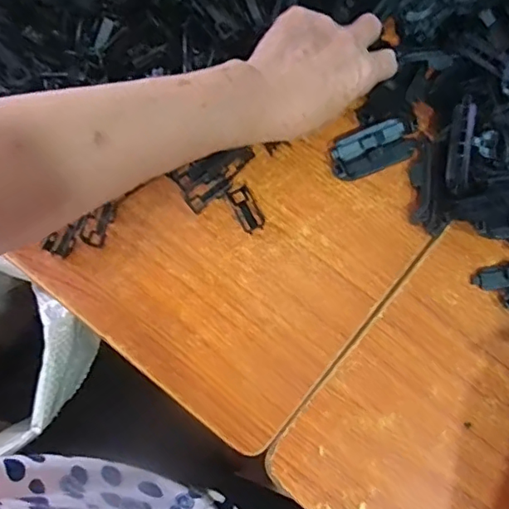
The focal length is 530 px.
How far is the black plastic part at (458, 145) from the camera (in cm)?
40.9
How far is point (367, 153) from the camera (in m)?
0.44
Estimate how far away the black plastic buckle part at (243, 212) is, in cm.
44.2
